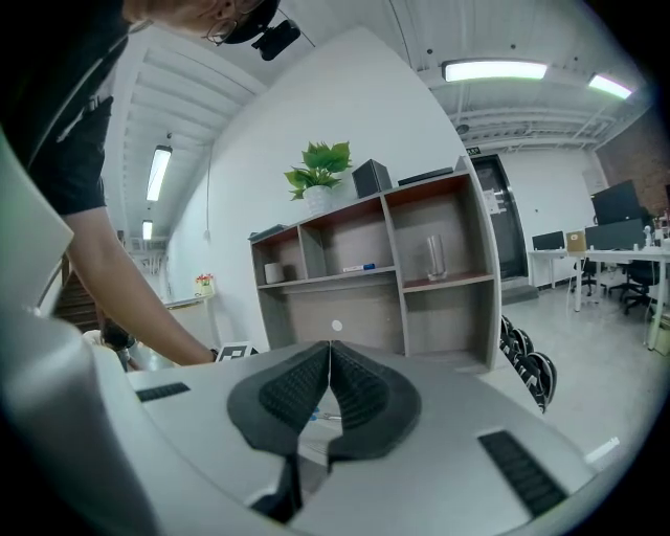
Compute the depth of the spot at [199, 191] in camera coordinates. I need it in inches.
59.8
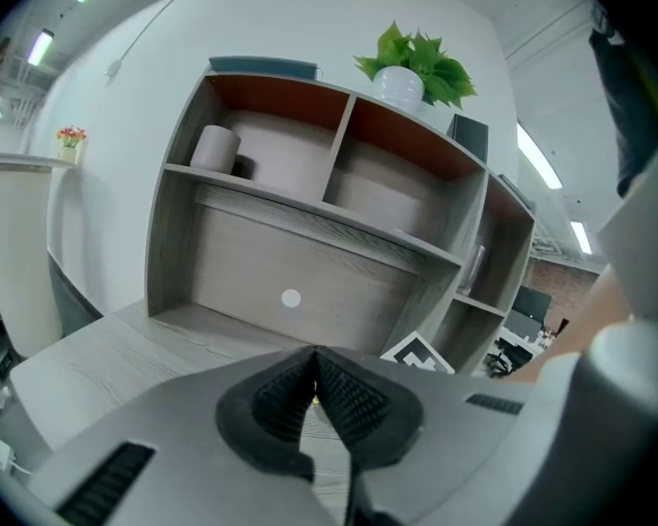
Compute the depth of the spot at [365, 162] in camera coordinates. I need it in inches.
14.8
